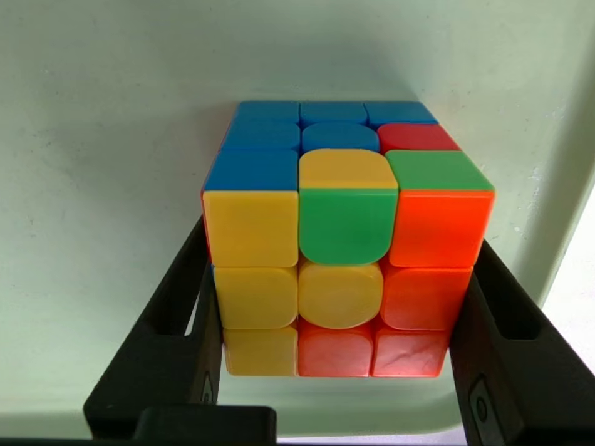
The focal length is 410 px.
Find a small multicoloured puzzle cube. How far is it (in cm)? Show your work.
Pixel: (347, 195)
Edges: (207, 238), (481, 240)
Apparent size = sqrt((481 - 207)^2 + (240 - 238)^2) = 274 px
Real size: about 5.8 cm
Distance = focal length * real size / apparent size = 410 * 5.8 / 274 = 8.7 cm
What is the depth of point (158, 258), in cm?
15.6
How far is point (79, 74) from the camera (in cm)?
12.0
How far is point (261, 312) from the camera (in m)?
0.098
